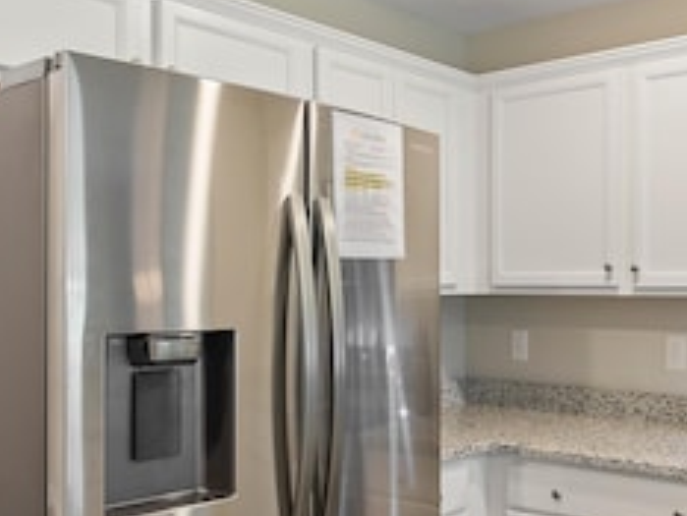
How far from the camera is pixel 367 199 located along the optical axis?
205cm

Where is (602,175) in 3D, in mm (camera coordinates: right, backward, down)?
(898, -2864, -285)

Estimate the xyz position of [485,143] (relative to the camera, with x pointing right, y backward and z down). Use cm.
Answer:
(55, -325, -44)

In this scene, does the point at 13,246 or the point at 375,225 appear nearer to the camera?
the point at 13,246

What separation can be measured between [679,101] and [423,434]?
1387 mm

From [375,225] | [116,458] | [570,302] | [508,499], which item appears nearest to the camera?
[116,458]

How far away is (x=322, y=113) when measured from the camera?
1.95 meters

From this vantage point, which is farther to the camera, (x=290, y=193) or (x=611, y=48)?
(x=611, y=48)

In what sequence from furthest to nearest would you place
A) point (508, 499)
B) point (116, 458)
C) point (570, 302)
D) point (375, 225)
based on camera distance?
point (570, 302) > point (508, 499) > point (375, 225) > point (116, 458)

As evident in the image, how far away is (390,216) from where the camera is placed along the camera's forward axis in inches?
82.9

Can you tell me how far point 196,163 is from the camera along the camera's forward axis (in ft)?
5.74

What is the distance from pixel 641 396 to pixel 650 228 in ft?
2.28

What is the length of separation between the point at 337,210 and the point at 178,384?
19.9 inches

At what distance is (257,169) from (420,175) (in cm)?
52

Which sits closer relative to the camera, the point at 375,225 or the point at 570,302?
the point at 375,225

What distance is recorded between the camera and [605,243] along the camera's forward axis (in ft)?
9.36

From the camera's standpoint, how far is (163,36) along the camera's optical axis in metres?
2.42

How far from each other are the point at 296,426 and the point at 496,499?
1113 mm

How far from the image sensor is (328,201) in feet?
6.41

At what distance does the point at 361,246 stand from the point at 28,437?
772 mm

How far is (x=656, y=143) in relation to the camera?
107 inches

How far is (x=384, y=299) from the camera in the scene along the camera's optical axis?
2.09 meters

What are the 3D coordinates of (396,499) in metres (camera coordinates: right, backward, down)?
(0.14, -2.09, 0.59)
